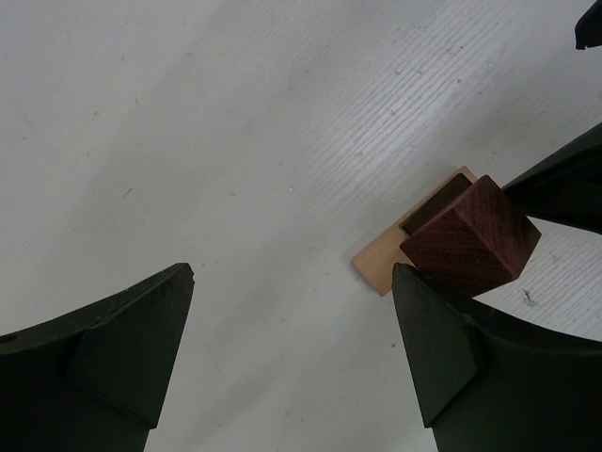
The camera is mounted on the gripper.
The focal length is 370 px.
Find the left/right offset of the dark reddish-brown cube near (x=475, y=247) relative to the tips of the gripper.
Around 6.0 centimeters to the right.
